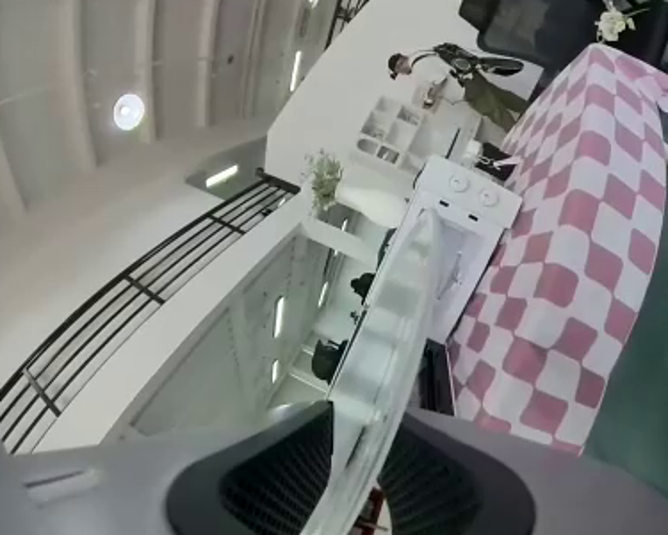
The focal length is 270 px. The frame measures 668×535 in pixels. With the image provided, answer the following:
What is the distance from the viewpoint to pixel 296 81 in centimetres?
466.3

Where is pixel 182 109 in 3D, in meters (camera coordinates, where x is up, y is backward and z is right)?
(2.581, -3.891, -2.528)

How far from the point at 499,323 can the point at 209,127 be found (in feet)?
18.332

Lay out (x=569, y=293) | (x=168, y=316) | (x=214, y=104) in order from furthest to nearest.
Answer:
(x=214, y=104), (x=168, y=316), (x=569, y=293)

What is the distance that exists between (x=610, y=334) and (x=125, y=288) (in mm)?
3562

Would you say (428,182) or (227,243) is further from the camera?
(227,243)

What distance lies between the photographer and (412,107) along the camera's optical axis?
2699 mm

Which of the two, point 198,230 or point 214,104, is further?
point 214,104

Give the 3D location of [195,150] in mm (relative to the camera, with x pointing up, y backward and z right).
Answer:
(1966, -4211, -2368)

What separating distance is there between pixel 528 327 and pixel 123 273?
3.493 metres

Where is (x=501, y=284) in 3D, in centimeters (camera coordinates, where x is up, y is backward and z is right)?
(-3.7, -55.3, 38.7)

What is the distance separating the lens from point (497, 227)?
0.582 m

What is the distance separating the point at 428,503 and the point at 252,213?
403.0cm

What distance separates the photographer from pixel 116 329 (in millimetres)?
2338

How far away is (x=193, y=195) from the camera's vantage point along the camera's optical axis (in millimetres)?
3738

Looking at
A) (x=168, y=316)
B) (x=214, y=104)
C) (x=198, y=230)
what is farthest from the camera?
(x=214, y=104)

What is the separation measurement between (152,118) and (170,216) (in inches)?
67.31

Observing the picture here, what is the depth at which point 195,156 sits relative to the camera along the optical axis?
13.523 feet

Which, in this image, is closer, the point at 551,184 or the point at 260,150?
the point at 551,184

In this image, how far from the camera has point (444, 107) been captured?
259.8 cm

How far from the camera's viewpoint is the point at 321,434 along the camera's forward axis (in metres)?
0.094

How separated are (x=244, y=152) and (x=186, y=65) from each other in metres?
1.752

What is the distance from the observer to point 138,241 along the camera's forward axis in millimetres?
2952
